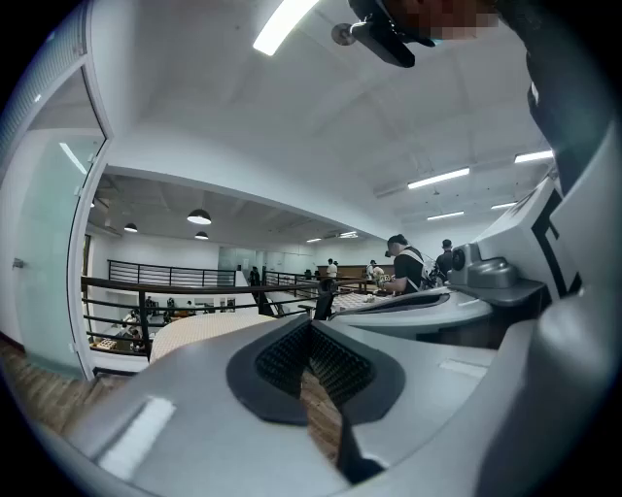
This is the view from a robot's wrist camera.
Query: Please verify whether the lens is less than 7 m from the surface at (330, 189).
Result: yep
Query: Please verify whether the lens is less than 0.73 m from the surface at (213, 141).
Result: nope
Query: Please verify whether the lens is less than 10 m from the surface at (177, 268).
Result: yep
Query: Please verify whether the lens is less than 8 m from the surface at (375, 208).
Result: yep
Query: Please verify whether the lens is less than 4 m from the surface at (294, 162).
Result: yep
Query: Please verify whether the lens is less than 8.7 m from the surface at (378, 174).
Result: yep
